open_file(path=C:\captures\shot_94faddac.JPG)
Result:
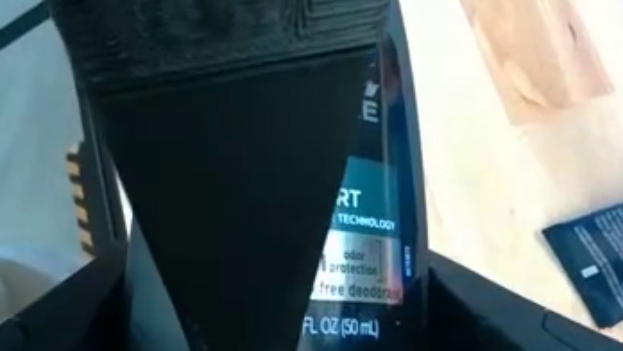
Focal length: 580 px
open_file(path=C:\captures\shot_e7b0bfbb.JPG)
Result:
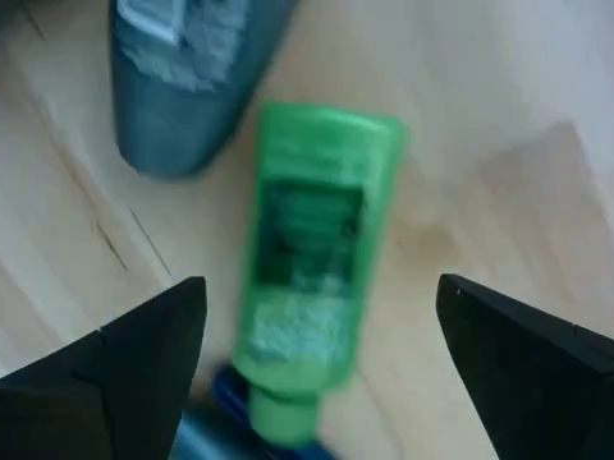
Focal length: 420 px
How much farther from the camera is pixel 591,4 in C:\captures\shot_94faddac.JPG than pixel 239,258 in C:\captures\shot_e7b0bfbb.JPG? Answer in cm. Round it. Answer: 15cm
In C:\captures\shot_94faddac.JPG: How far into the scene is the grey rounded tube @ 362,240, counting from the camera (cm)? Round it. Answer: 7cm
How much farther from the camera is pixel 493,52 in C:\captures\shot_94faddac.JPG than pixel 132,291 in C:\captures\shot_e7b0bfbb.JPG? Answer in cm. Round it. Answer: 16cm
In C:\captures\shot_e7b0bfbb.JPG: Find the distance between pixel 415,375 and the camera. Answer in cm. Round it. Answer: 14cm
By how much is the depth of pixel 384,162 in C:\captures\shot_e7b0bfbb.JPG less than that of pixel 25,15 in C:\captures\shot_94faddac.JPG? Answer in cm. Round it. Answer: 145cm
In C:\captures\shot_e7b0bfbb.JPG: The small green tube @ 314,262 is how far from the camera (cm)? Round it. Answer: 11cm
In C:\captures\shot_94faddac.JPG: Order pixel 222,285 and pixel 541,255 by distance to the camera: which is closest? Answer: pixel 222,285
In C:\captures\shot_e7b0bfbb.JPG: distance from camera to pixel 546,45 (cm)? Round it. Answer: 11cm
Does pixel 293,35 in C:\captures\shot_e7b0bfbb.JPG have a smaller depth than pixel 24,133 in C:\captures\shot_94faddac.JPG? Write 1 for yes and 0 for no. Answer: 1
